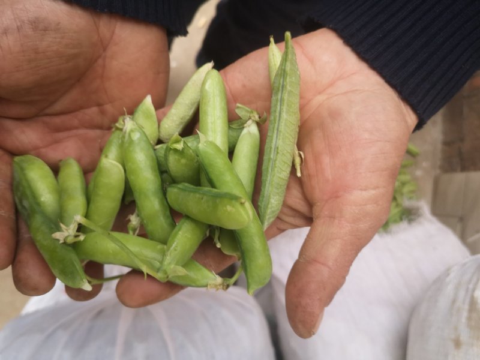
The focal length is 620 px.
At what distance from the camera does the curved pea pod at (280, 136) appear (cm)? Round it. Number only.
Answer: 28
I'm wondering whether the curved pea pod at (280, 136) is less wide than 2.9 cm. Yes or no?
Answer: Yes.
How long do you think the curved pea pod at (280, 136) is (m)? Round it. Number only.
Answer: 0.09
